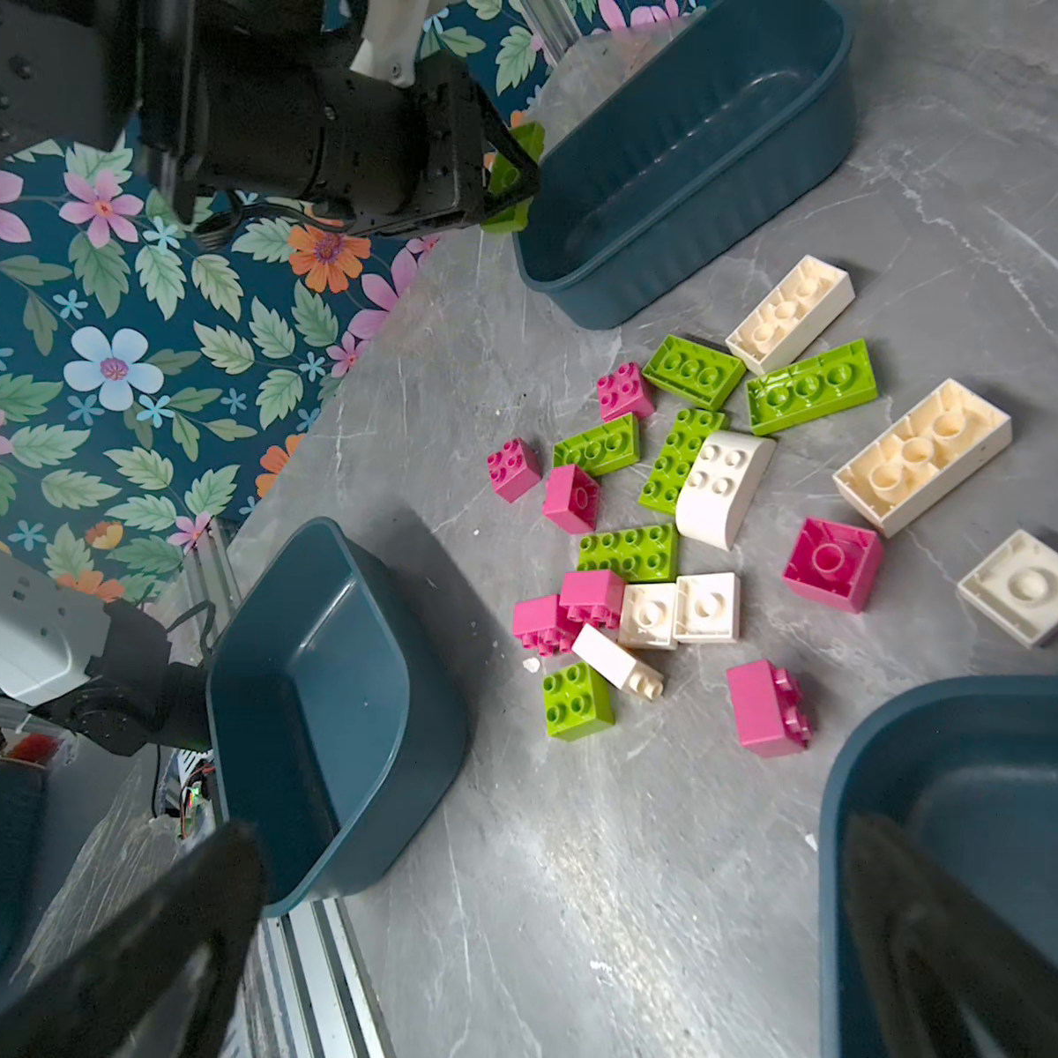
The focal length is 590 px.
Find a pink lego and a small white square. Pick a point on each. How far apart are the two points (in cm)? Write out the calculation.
Pink lego: at (840, 553), depth ≈ 26.8 cm
Small white square: at (1029, 589), depth ≈ 22.7 cm
Difference in the image plane ≈ 5.3 cm
Depth difference = 26.8 - 22.7 = 4.1 cm
Straight-line distance = sqrt(difference in the image plane^2 + depth difference^2) = sqrt(5.3^2 + 4.1^2) = 6.7 cm
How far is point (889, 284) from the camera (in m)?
0.332
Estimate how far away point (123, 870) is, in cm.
54.6
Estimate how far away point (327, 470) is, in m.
0.642
